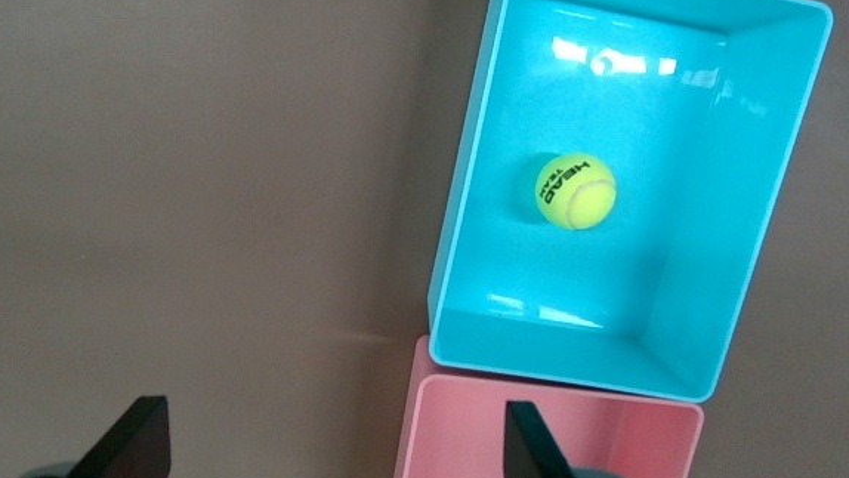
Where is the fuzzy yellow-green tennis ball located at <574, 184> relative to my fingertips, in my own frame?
right by 0.173 metres, up by 0.041 metres, forward by 0.306 metres

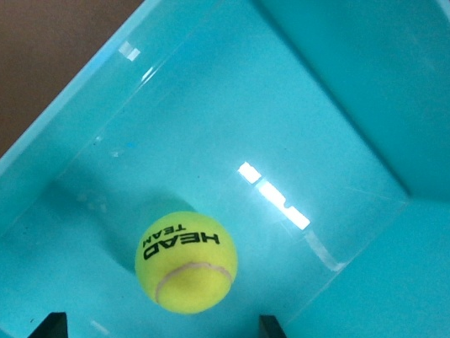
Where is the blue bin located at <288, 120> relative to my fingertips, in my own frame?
right by 0.088 metres, up by 0.112 metres, forward by 0.092 metres

